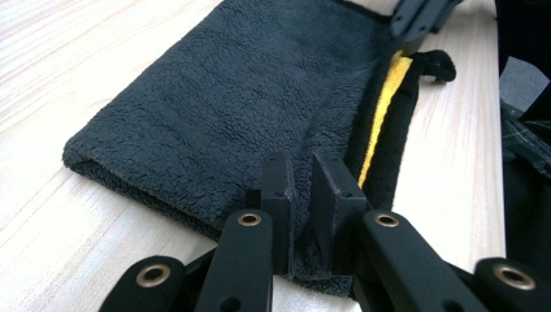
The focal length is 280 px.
Find out if the surface at (493,152) is farther than 20in from the camera
Yes or no?
=> No
Depth of the surface at (212,299) from the viewer (inches)? Just the number.
=> 1.9
How far is the surface at (182,163) to the surface at (0,208) (inches)? Just the number.
=> 3.1
